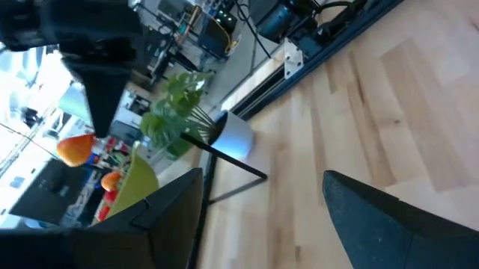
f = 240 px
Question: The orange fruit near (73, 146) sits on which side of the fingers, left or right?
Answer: left

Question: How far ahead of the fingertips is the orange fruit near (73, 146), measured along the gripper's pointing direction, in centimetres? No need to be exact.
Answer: Something like 11cm.

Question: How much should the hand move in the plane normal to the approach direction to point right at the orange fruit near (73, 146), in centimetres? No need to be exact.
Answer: You'd move 17cm to the left and 3cm down.

